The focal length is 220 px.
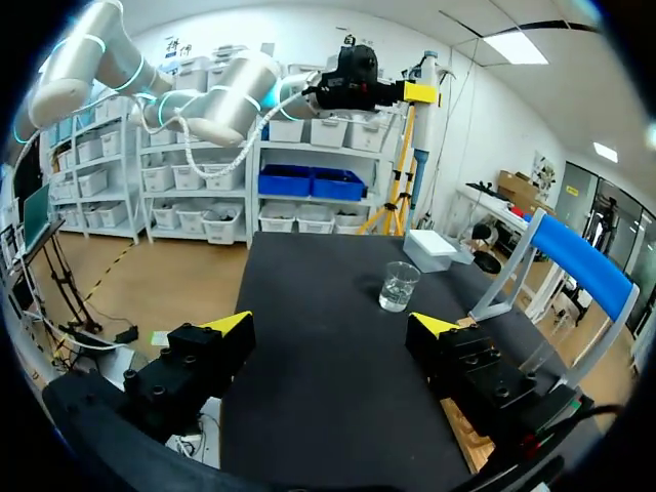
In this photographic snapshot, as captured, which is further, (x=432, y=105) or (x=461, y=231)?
(x=461, y=231)

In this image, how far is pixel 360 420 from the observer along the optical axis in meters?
0.203

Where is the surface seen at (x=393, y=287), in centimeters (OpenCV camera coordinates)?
(11.0, 8.7, 37.5)

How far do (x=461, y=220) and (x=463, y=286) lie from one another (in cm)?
268.2

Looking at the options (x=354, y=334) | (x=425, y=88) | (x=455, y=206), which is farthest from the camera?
(x=455, y=206)

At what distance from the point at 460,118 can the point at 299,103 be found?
2759 millimetres

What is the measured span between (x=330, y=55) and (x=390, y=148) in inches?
46.12

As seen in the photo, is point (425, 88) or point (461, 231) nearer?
point (425, 88)

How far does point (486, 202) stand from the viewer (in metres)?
1.819

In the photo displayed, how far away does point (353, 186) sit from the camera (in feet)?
5.563

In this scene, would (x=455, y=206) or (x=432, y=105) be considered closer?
(x=432, y=105)

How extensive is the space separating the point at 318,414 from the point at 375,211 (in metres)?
2.248

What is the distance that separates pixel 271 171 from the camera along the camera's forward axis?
1.902 meters

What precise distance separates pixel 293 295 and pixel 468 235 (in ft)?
9.279

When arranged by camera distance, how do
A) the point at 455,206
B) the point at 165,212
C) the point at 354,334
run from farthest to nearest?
the point at 455,206, the point at 165,212, the point at 354,334

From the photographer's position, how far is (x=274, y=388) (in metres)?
0.231

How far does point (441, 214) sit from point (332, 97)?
280.2cm

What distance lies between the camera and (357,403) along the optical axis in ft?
0.746

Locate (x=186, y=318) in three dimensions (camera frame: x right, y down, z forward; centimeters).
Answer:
(-93.2, 50.1, 108.0)

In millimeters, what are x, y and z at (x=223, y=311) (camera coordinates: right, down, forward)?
(-701, 461, 1218)

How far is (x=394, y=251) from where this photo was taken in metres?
0.615

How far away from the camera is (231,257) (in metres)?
1.724

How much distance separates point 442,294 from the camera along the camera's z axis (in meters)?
0.456
